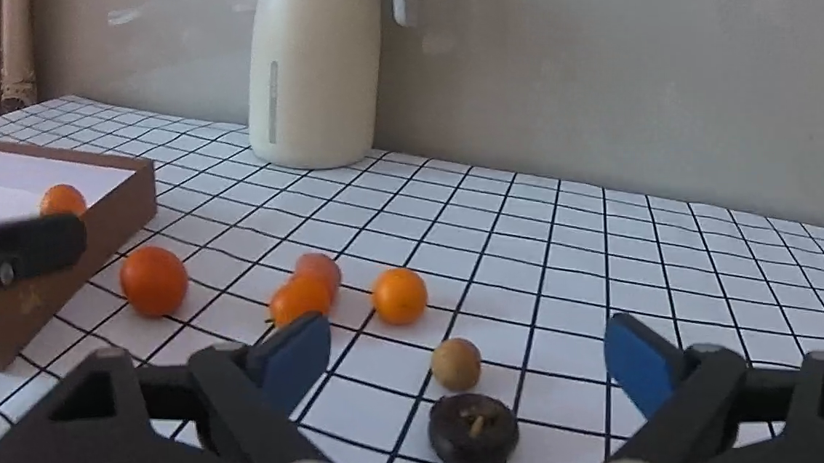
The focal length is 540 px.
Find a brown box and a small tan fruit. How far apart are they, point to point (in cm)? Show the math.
Brown box: pixel (121, 200), depth ≈ 33.1 cm
Small tan fruit: pixel (457, 363), depth ≈ 25.6 cm
Difference across the image ≈ 25.7 cm
Depth difference = 33.1 - 25.6 = 7.5 cm
Straight-line distance = sqrt(difference across the image^2 + depth difference^2) = sqrt(25.7^2 + 7.5^2) = 26.8 cm
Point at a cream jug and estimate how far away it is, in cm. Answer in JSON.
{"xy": [313, 33], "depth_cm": 47.6}
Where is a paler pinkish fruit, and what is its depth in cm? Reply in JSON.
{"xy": [321, 270], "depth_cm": 31.3}
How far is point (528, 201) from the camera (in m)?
0.516
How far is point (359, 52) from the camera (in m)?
0.507
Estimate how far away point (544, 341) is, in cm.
31.3
